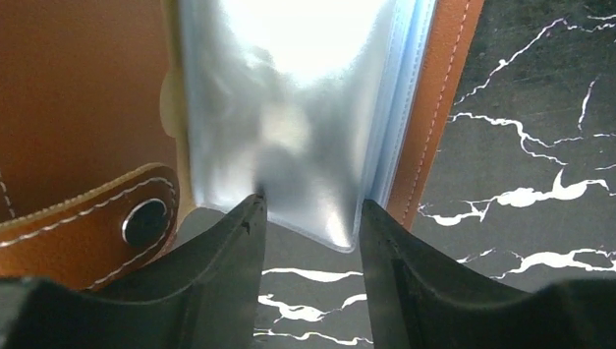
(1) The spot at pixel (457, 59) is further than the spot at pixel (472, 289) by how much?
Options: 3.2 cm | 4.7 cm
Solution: 4.7 cm
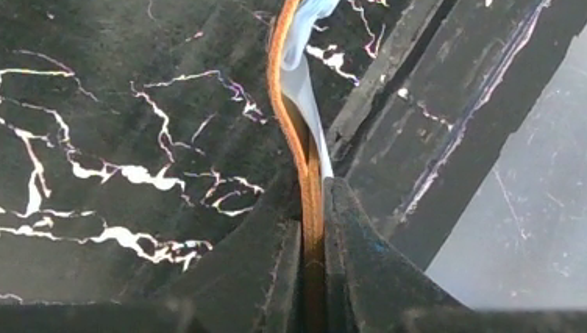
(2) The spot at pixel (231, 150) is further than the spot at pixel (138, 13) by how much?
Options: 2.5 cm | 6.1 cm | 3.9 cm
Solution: 6.1 cm
